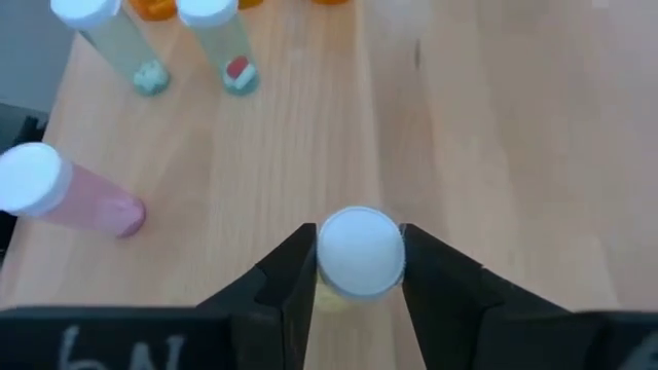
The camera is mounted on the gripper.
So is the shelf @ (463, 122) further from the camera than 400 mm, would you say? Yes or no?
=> no
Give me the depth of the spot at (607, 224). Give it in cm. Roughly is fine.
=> The depth is 21 cm.
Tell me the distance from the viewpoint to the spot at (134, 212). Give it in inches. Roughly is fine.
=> Depth: 7 in.
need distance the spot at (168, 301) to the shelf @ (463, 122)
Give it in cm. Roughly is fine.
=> About 22 cm apart.
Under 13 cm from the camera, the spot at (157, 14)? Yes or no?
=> no
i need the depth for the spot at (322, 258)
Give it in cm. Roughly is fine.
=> 9 cm or so.
